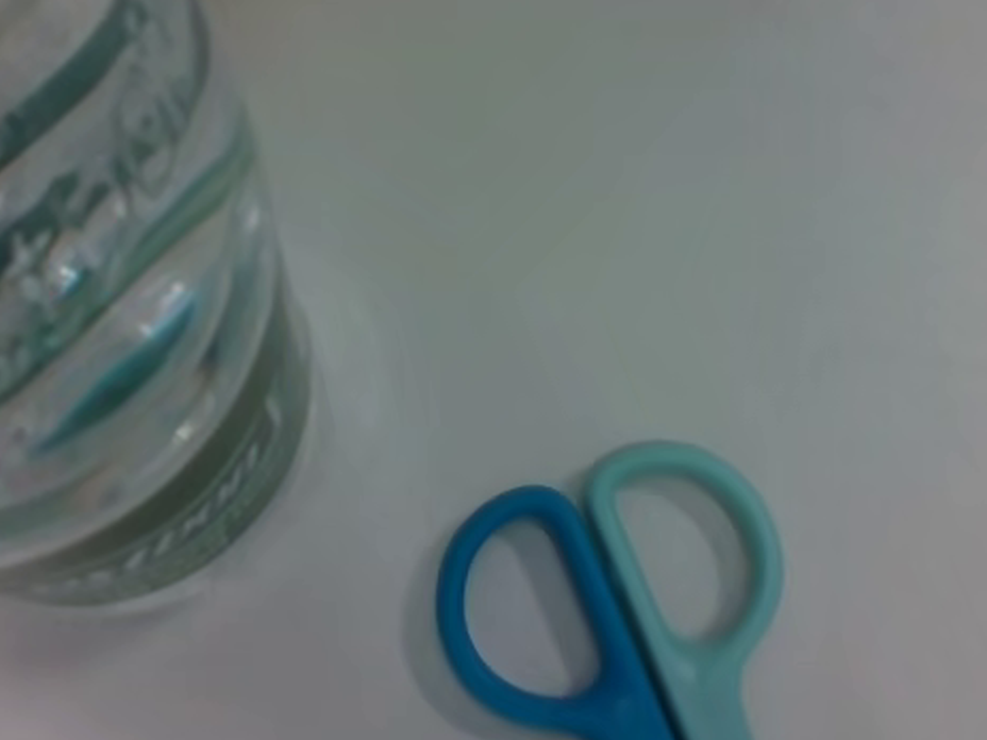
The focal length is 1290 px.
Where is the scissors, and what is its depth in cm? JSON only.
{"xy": [662, 704], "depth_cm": 19.6}
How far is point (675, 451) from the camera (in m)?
0.21
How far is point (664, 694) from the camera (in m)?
0.20
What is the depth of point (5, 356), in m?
0.10
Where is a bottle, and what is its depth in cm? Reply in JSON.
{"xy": [43, 379], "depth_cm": 10.3}
